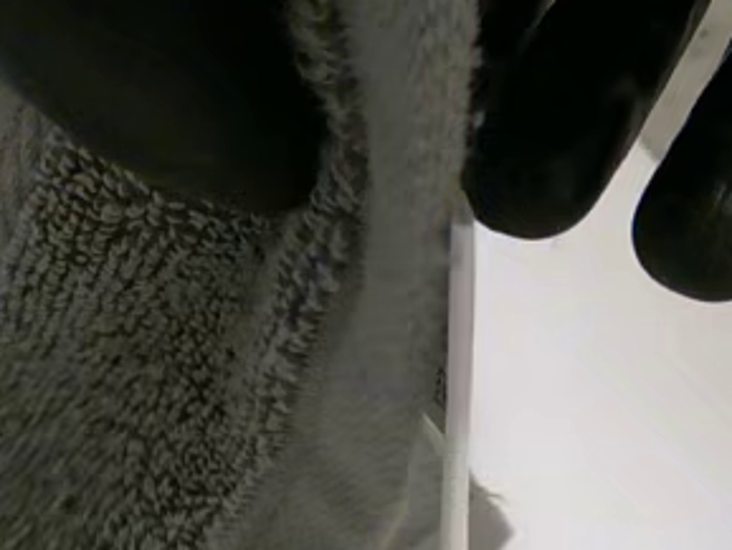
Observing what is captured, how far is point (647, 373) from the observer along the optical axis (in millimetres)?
482

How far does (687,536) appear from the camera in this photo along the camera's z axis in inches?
16.39

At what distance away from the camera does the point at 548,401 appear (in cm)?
40.9

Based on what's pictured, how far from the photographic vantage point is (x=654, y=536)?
40.0 cm

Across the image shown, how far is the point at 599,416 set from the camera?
1.403 feet

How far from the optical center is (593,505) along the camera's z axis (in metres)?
0.386

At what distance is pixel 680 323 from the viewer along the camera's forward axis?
548 millimetres

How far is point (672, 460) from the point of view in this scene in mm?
448
